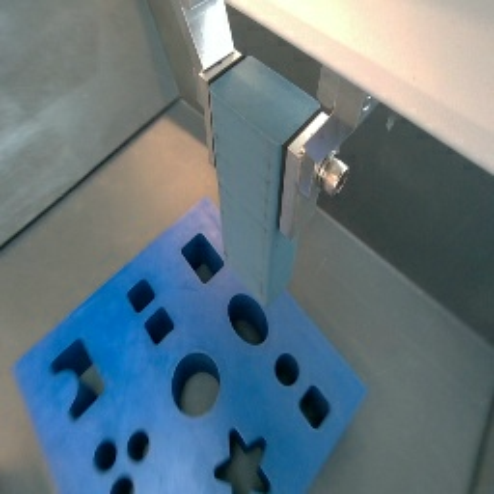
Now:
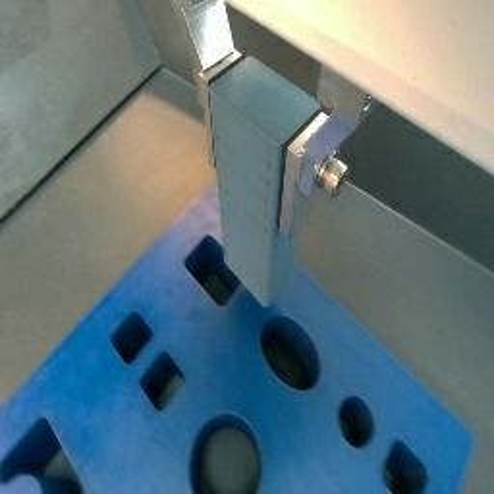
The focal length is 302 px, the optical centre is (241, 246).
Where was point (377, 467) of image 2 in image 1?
[296, 399]
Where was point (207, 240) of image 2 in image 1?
[199, 237]
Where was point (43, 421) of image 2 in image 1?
[80, 341]
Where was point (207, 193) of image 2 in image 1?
[202, 203]
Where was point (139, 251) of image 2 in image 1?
[151, 240]
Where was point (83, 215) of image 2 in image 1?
[111, 208]
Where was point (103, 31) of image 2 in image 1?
[136, 68]
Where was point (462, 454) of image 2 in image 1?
[355, 398]
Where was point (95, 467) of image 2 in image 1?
[112, 373]
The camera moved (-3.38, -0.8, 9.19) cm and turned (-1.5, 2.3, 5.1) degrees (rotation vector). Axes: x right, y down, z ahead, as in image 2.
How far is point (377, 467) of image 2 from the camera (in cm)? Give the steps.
Same point in image 1: (296, 399)
Lens distortion: small, but non-square pixels can throw off triangulation
Depth ≈ 17.5 cm
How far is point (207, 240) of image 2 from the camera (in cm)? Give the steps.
Same point in image 1: (199, 237)
Lens distortion: small
Corrected for the turn = (199, 237) rotated by (1.5, -2.3, -5.1) degrees = (186, 233)
Disparity in x = 186 - 207 = -21 px
Pixels from centre = 186 - 241 = -55 px
Depth = (focal length · move right - pixels from centre · move ahead) / disparity = (302 · (-3.38) - (-55) · 9.19) / (-21) = (-1020.76 - (-505.45)) / (-21) = -515.31 / (-21) = 24.5 cm
